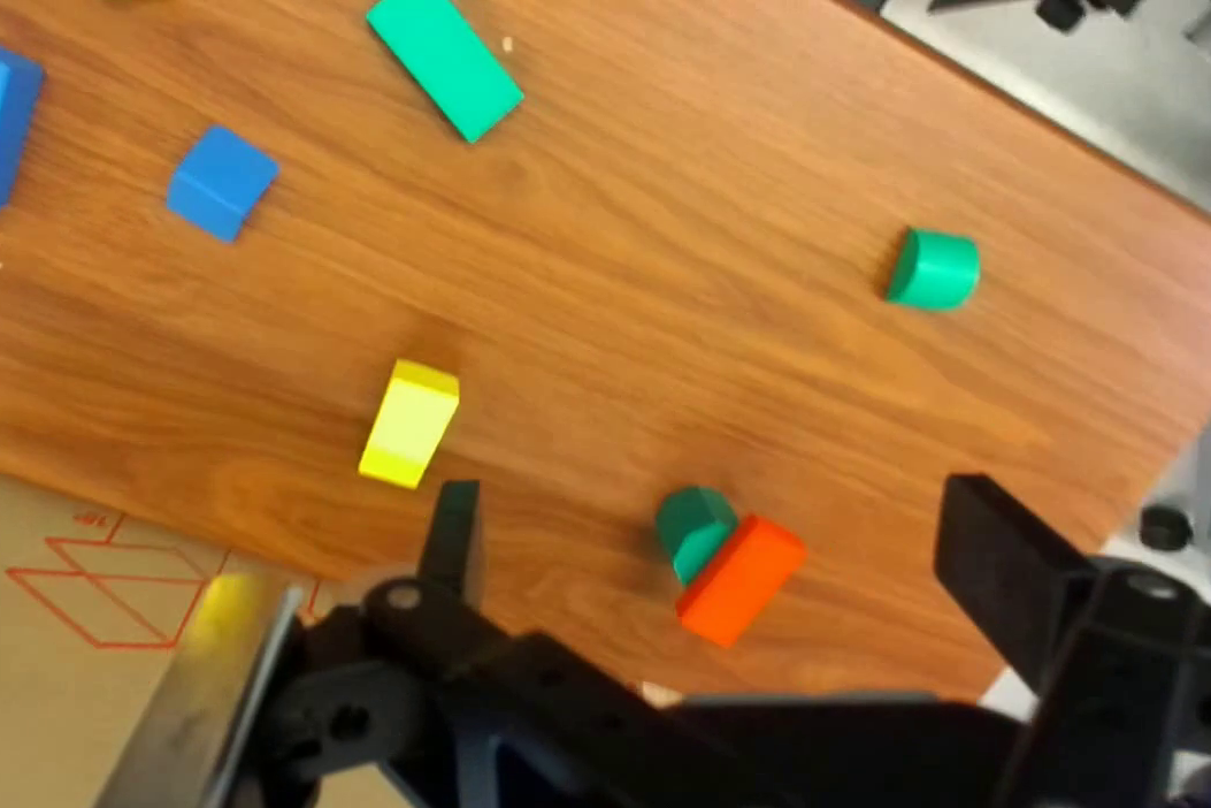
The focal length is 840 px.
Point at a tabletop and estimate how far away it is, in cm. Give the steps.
Pixel: (640, 299)
Opposite edges: (36, 115), (1157, 477)
Size in pixels = √((1157 - 36)² + (477 - 115)²) = 1178 px
Real size ≈ 54.1 cm
Depth = focal length · real size / size in pixels = 840 · 54.1 / 1178 = 38.6 cm
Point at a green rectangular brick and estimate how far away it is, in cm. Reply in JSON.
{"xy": [444, 68], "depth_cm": 31.9}
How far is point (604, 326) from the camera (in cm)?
37.7
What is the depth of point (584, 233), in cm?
35.9
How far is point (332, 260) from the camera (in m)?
0.35
